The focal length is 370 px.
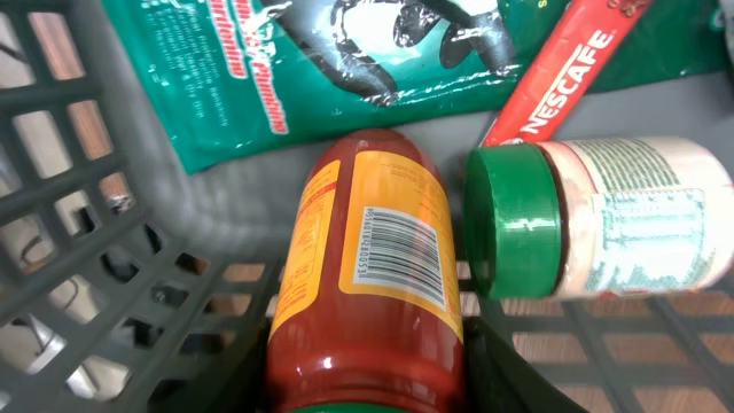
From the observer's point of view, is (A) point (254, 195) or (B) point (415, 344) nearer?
(B) point (415, 344)

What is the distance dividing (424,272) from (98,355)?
149mm

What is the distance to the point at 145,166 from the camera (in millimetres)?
192

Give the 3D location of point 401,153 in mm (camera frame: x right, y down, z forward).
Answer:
(10, -17, 116)

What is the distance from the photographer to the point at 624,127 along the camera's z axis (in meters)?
0.175

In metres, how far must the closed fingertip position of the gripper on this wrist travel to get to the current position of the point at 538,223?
0.081

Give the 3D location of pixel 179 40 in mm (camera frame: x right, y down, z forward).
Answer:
(-78, -69, 153)

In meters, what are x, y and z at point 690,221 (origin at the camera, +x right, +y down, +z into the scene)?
(0.113, 0.005, 0.129)

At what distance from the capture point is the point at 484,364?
0.231ft

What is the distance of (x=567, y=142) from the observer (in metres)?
0.153

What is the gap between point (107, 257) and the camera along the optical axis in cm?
17.2

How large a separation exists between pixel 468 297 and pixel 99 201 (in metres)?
0.182

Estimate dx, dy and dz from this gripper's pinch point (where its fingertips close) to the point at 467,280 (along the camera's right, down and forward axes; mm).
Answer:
(50, 3, 91)

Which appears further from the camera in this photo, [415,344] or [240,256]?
[240,256]

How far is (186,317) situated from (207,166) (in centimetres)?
7.4

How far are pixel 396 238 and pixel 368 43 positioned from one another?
3.79 inches

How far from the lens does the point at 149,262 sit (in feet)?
0.613

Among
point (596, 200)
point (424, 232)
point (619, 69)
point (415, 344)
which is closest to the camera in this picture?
point (415, 344)

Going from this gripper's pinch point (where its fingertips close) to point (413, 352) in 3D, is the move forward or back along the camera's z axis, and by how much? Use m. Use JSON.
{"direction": "back", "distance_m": 0.026}

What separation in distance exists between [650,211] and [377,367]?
0.122 m

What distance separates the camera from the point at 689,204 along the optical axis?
5.11 inches

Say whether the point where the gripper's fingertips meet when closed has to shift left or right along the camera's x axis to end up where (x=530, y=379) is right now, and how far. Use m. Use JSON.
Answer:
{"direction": "right", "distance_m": 0.028}

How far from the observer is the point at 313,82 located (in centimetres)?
15.9

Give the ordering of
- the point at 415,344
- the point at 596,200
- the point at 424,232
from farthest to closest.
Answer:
1. the point at 596,200
2. the point at 424,232
3. the point at 415,344

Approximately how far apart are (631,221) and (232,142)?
16.9 centimetres

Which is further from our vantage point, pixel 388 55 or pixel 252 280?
pixel 252 280

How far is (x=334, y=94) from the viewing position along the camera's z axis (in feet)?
0.529
